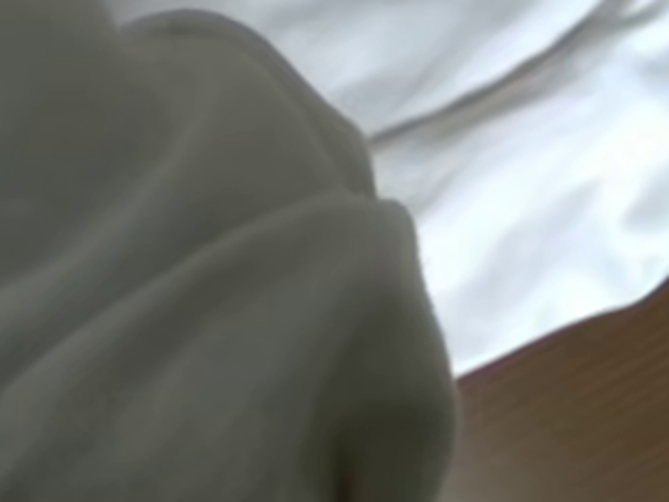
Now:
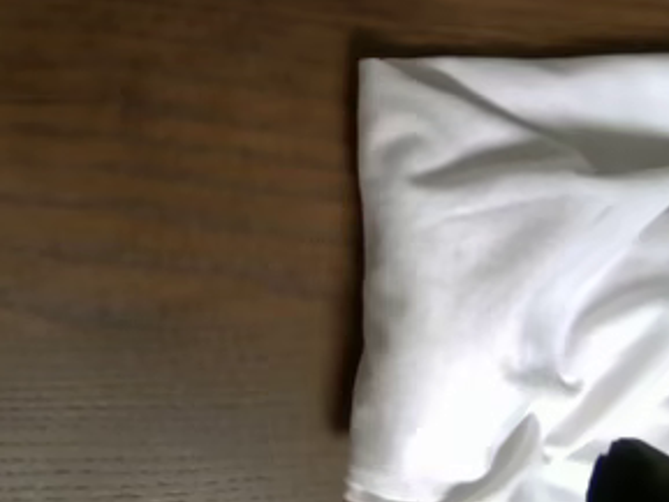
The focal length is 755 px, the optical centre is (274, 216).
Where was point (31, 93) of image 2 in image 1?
out of view
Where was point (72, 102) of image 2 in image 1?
out of view
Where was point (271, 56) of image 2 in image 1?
out of view
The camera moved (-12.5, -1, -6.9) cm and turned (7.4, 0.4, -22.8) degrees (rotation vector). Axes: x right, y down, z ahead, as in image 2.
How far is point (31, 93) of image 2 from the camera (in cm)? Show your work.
Match in image 1: out of view, so can't triangulate
Depth by eye ~ 22.9 cm
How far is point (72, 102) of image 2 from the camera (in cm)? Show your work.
Match in image 1: out of view, so can't triangulate
Depth by eye ~ 23.2 cm
